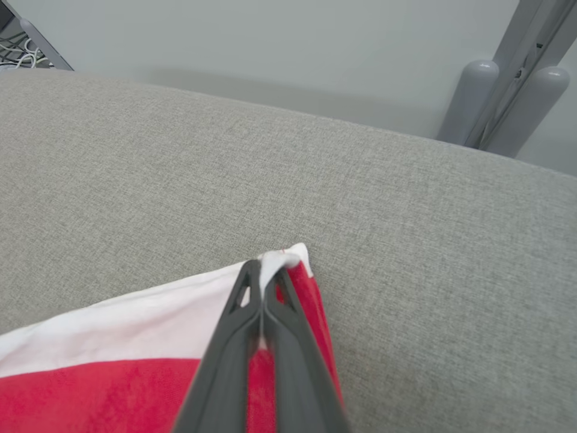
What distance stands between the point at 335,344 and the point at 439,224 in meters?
0.083

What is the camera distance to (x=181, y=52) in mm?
553

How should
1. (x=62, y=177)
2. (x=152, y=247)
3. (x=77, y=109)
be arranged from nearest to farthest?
(x=152, y=247)
(x=62, y=177)
(x=77, y=109)

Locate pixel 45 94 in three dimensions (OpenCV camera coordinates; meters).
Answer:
(-0.248, -0.126, 0.285)

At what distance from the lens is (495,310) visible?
136mm

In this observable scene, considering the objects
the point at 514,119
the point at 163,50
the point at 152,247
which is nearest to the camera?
the point at 152,247

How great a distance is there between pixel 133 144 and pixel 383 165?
0.593ft

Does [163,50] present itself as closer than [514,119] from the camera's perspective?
No

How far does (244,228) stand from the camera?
6.72 inches

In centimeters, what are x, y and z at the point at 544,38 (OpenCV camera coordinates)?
(26.3, -18.3, 33.0)

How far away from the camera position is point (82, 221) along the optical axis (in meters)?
0.188

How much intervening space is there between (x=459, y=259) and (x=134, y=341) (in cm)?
16.5

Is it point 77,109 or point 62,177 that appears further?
point 77,109

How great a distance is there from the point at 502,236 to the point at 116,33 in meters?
0.718

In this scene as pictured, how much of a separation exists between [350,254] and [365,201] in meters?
0.034

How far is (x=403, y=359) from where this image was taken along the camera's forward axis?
129mm

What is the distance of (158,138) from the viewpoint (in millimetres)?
221

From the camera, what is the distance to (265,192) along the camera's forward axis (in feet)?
0.599

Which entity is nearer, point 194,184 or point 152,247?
point 152,247

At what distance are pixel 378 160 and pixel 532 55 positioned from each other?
0.296 m

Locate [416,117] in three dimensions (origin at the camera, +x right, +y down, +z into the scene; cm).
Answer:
(19.0, -14.7, 47.4)

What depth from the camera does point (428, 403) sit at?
120mm

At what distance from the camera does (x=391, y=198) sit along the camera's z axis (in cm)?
17.2
